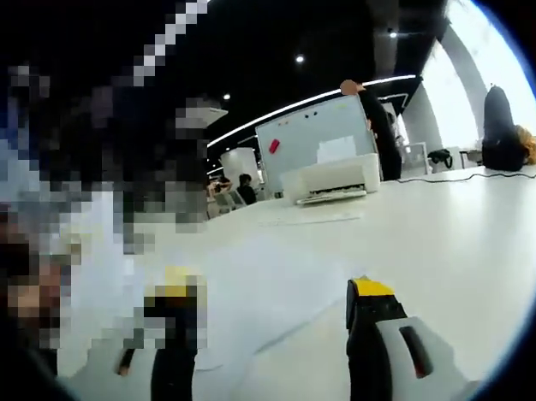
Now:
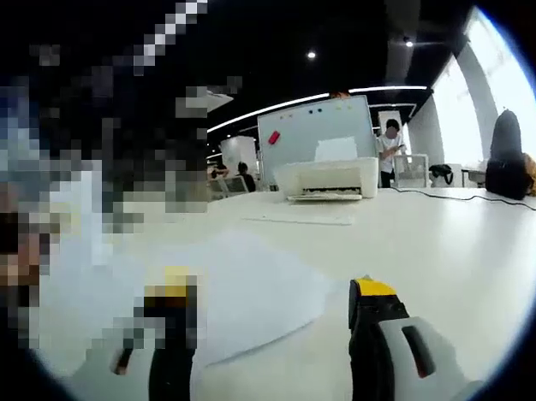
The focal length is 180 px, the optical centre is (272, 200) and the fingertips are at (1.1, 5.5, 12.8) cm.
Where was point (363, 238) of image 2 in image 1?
[370, 229]
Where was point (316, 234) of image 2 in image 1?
[327, 231]
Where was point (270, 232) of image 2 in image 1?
[283, 235]
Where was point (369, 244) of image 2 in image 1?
[376, 233]
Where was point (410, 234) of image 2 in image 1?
[414, 220]
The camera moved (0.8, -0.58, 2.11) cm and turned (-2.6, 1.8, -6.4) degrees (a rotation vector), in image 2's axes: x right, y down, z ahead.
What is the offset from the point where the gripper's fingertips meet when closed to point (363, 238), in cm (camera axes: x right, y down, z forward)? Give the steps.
Same point in image 1: (370, 229)
Lens distortion: too large to triangulate
Depth by eye ≈ 27.1 cm
Right of the camera ≈ 15.4 cm
Down from the camera ≈ 6.4 cm
From the fingertips = (right, down, depth) - fingertips = (15.4, 6.4, 27.1) - (1.1, 5.5, 12.8) = (14.3, 0.9, 14.3) cm
Between the fingers? no
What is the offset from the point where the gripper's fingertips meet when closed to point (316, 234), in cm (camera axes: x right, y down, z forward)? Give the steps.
Same point in image 1: (327, 231)
Lens distortion: small
With the camera's turn undone = (327, 231) rotated by (2.6, -1.8, 6.4) degrees = (317, 228)
Parallax in y = 228 - 234 = -6 px, too small to triangulate
Depth by eye ≈ 32.3 cm
Right of the camera ≈ 8.2 cm
Down from the camera ≈ 6.4 cm
From the fingertips = (right, down, depth) - fingertips = (8.2, 6.4, 32.3) - (1.1, 5.5, 12.8) = (7.1, 0.9, 19.5) cm
Between the fingers? no
